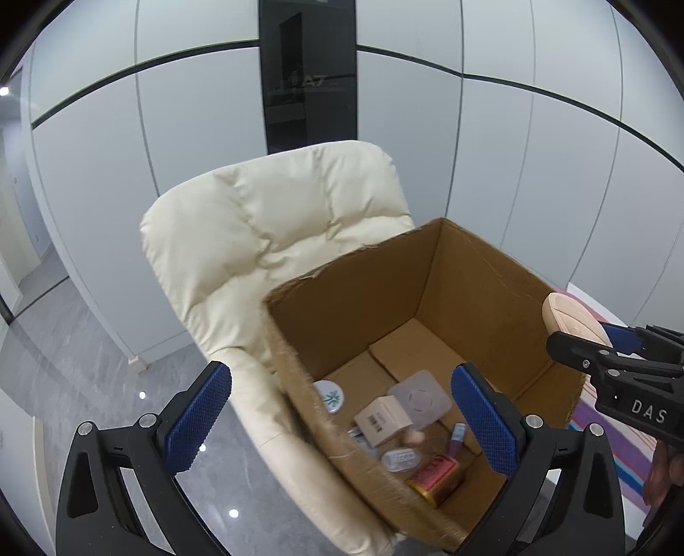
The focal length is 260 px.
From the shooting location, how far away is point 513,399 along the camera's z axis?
0.35 meters

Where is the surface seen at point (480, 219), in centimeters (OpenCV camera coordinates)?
(83.2, -41.5, 136.2)

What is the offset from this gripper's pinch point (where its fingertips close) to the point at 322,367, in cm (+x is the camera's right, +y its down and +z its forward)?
(-2.5, 8.1, 24.7)

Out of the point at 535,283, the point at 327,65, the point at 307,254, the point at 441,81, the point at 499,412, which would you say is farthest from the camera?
the point at 441,81

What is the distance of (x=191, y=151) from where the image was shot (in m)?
0.60

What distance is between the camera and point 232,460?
62.8 cm

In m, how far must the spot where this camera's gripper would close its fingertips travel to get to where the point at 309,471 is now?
0.16

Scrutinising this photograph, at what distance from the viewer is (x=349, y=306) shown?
32.9 centimetres

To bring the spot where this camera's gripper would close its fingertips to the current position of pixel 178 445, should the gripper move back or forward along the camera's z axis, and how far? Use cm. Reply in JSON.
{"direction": "back", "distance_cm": 7.2}

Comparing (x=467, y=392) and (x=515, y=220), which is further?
(x=515, y=220)

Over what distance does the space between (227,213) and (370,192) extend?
0.28 meters

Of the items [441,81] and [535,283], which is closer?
[535,283]

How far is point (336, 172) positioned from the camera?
47.2 cm

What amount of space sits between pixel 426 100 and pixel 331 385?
1268 mm

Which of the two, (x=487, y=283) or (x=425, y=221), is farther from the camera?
(x=425, y=221)

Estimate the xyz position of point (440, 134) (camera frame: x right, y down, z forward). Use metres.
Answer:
(0.526, -0.814, 1.137)

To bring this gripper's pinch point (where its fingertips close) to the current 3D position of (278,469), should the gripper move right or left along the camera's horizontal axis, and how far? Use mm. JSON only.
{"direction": "left", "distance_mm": 61}

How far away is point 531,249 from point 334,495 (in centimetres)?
147.3

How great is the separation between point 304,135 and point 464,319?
0.77 m

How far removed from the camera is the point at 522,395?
1.084 ft

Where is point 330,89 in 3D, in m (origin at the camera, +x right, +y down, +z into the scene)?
(-0.033, -0.704, 0.728)

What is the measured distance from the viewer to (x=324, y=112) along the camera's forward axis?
773 millimetres

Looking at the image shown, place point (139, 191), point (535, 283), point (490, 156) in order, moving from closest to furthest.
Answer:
point (535, 283)
point (139, 191)
point (490, 156)

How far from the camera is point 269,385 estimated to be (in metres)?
0.31

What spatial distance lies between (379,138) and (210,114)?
26.85 inches

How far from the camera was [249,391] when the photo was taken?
278mm

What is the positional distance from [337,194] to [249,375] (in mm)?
360
